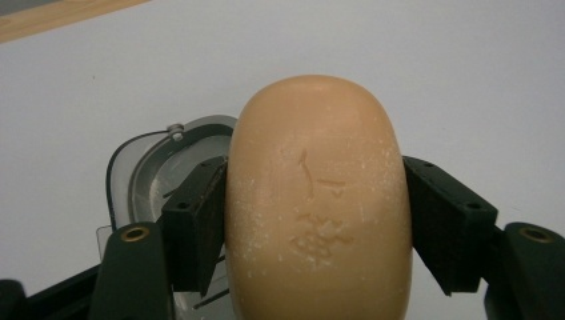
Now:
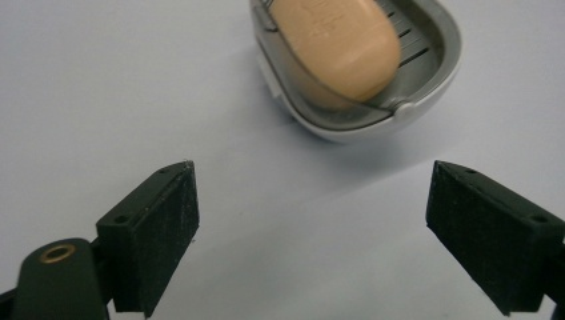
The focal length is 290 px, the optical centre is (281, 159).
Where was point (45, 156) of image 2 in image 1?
out of view
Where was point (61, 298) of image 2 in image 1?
on the gripper
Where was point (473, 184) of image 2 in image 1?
on the gripper
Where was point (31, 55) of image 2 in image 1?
out of view
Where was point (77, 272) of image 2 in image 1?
on the gripper
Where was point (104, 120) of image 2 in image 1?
out of view
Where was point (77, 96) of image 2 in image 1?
out of view
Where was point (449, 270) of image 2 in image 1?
out of view
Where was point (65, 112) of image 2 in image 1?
out of view
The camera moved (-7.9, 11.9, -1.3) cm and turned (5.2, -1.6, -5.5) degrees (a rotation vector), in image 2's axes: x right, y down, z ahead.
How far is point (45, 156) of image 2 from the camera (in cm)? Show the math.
In image 1: out of view, so can't triangulate
Depth: about 15.5 cm
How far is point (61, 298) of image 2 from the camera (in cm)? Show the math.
In image 1: it moves with the camera, so can't triangulate
Depth: about 5.0 cm
